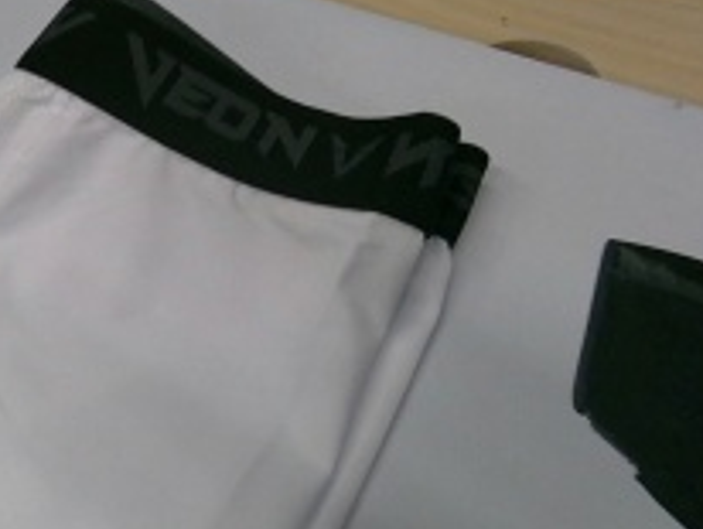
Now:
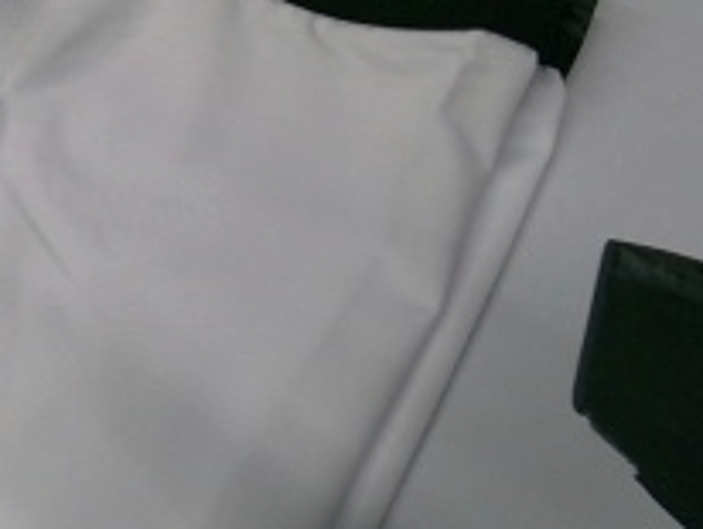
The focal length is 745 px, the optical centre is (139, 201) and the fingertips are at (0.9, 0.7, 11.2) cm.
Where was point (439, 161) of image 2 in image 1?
[337, 331]
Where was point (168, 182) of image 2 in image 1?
[104, 335]
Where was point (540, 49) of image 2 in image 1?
[426, 229]
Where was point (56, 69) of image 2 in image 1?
[8, 221]
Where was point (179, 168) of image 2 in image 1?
[114, 323]
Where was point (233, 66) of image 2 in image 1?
[165, 225]
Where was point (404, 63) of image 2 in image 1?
[311, 235]
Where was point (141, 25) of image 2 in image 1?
[84, 183]
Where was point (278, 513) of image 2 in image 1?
out of view
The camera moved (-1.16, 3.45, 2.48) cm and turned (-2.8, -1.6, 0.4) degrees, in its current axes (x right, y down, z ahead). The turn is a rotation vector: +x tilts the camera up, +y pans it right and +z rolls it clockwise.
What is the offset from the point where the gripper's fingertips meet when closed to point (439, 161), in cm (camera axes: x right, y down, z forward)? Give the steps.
In image 1: (337, 331)
Lens distortion: small
With the camera's turn undone = (337, 331) rotated by (2.8, 1.6, -0.4) degrees = (359, 293)
Shift in y = 293 − 161 = 132 px
Pixels from centre = 293 − 201 = 92 px
Depth = (focal length × move down − pixels from centre × move ahead) ÷ shift = (745 × 3.45 − 92 × 2.48) ÷ 132 = (2570.25 − 228.16) ÷ 132 = 2342.09 ÷ 132 = 17.7 cm
Right of the camera = (x − centre x) × depth ÷ focal length = (439 − 139) × 17.7 ÷ 745 = 7.1 cm
Down from the camera = (y − centre y) × depth ÷ focal length = (161 − 201) × 17.7 ÷ 745 = -1.0 cm
Offset = (right, down, depth) − fingertips = (7.1, -1.0, 17.7) − (0.9, 0.7, 11.2) = (6.2, -1.7, 6.5) cm
Would closing now pinch that exact spot? no
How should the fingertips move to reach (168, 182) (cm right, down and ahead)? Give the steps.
In image 1: (104, 335)
Lens distortion: small
With the camera's turn undone = (104, 335) rotated by (2.8, 1.6, -0.4) degrees = (126, 298)
Shift in y = 298 − 182 = 116 px
Pixels from centre = 298 − 201 = 97 px
Depth = (focal length × move down − pixels from centre × move ahead) ÷ shift = (745 × 3.45 − 97 × 2.48) ÷ 116 = (2570.25 − 240.56) ÷ 116 = 2329.69 ÷ 116 = 20.1 cm
Right of the camera = (x − centre x) × depth ÷ focal length = (168 − 139) × 20.1 ÷ 745 = 0.8 cm
Down from the camera = (y − centre y) × depth ÷ focal length = (182 − 201) × 20.1 ÷ 745 = -0.5 cm
Offset = (right, down, depth) − fingertips = (0.8, -0.5, 20.1) − (0.9, 0.7, 11.2) = (-0.1, -1.2, 8.9) cm
Would closing now pinch that exact spot? no
